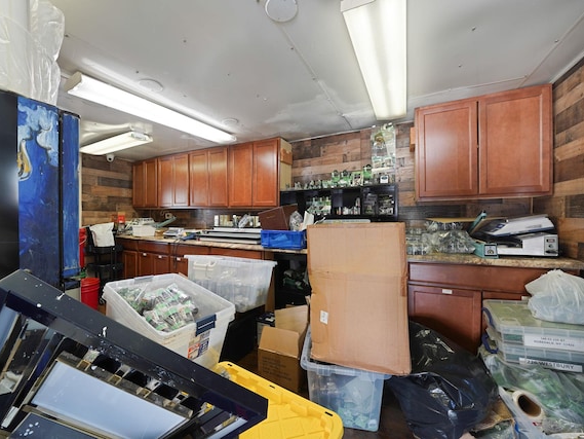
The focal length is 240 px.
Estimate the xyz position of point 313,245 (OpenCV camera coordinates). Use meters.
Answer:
(0.13, 0.16, 1.45)

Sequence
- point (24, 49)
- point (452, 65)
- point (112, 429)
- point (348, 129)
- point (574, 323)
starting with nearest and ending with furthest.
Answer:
point (112, 429), point (24, 49), point (574, 323), point (452, 65), point (348, 129)

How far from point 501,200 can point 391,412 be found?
83.3 inches

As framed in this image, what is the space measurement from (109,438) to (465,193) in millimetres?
2572

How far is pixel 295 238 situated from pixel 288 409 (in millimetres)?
1676

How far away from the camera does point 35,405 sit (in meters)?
0.41

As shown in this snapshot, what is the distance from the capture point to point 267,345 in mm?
1735

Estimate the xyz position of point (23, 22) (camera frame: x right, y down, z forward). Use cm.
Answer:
(-93, -69, 84)

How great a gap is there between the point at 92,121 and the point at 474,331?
4238 mm

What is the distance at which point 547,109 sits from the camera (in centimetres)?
182

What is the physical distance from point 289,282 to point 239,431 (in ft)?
7.11

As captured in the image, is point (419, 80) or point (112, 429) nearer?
point (112, 429)

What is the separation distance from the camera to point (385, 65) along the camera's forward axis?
155cm

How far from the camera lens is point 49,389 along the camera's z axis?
1.33 feet

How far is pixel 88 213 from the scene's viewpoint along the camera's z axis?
13.1 feet

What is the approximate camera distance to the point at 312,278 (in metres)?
1.45

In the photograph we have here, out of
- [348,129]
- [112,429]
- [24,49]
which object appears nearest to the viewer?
[112,429]

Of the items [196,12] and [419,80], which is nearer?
[196,12]

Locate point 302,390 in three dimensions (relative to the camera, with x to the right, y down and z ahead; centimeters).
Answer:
(7, 118, 165)

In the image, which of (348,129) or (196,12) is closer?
(196,12)

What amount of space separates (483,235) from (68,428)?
2.53 metres

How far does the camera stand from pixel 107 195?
13.9ft

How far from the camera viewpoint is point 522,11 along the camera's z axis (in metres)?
1.25
